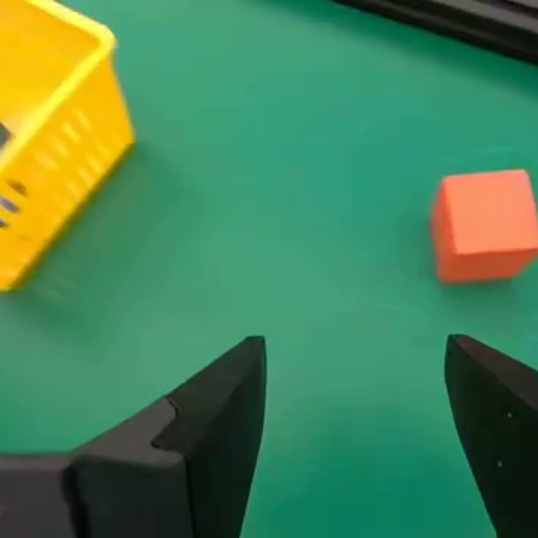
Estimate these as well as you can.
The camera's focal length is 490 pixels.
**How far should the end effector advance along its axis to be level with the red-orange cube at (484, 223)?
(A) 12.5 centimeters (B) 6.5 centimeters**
(B) 6.5 centimeters

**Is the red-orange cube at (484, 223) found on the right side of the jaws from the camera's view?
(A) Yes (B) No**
(A) Yes

